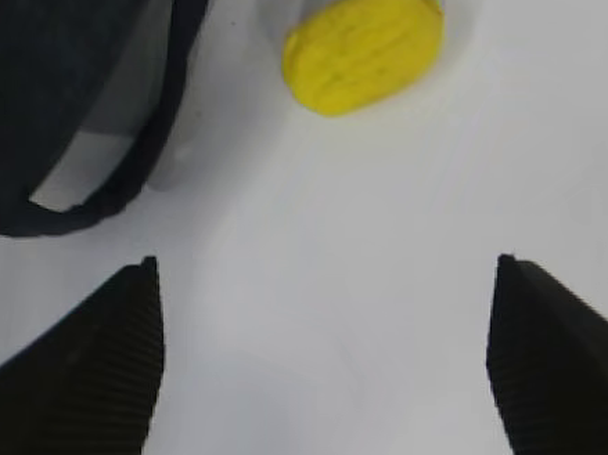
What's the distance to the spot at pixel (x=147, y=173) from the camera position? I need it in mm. The depth of the spot at pixel (x=147, y=173) is 321 mm.
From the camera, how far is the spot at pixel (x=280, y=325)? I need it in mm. The spot at pixel (x=280, y=325) is at a depth of 316 mm.
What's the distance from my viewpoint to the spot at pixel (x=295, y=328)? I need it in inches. Seen from the camera, the spot at pixel (x=295, y=328) lies at a depth of 12.4 in.
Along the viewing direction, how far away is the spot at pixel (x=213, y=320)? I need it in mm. From the viewpoint of this photo, the spot at pixel (x=213, y=320) is 327 mm away.
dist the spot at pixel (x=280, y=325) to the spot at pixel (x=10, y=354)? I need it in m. The real-world distance between the spot at pixel (x=280, y=325) and the spot at pixel (x=10, y=354) is approximately 0.149 m.
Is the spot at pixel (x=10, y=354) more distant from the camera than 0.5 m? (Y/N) N
